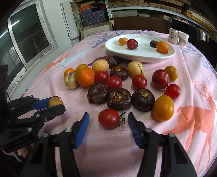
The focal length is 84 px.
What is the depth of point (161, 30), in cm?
73.9
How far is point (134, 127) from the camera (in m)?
0.09
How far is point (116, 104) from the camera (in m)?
0.13
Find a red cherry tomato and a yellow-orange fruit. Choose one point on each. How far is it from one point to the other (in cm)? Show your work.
Red cherry tomato: at (109, 118), depth ≈ 10.7 cm
Yellow-orange fruit: at (163, 108), depth ≈ 9.6 cm
Difference across the image ≈ 7.6 cm
Depth difference = 10.7 − 9.6 = 1.1 cm
Straight-line distance = √(difference across the image² + depth difference²) = √(7.6² + 1.1²) = 7.7 cm
